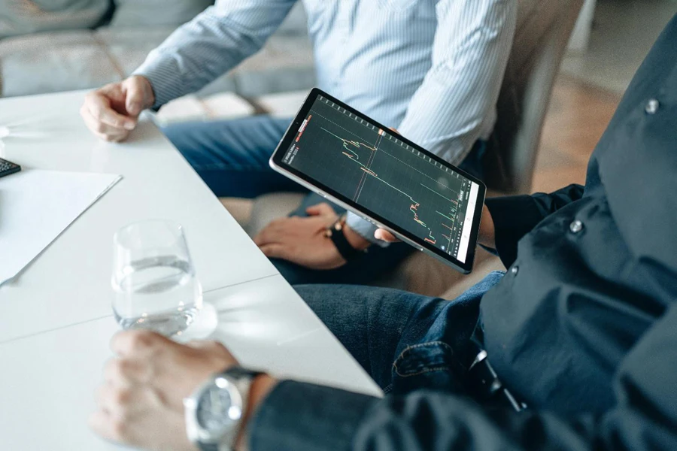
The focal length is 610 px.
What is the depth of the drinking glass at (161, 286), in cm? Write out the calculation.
Endpoints: (166, 220), (166, 336)
Physical size ≈ 11.0 cm
Apparent size = 336 - 220 = 116 px
Depth = focal length × physical size / apparent size = 610 × 11.0 / 116 = 57.8 cm
